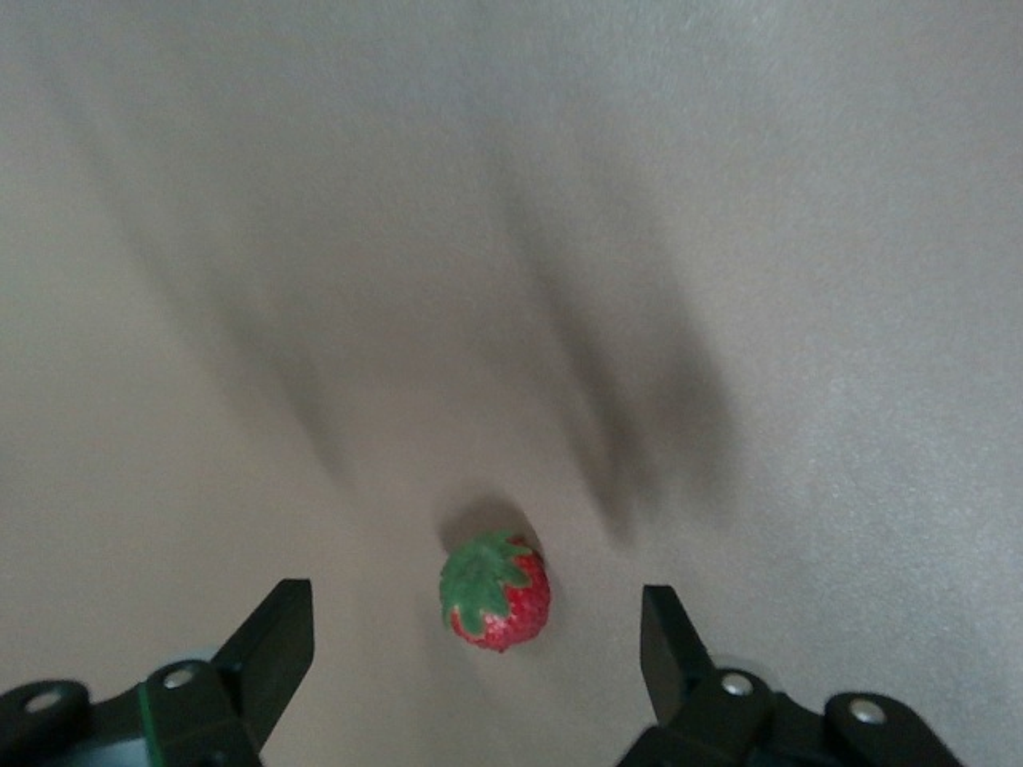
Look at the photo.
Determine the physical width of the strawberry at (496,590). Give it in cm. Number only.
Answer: 3.1
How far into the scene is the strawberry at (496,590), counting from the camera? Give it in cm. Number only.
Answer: 16.9
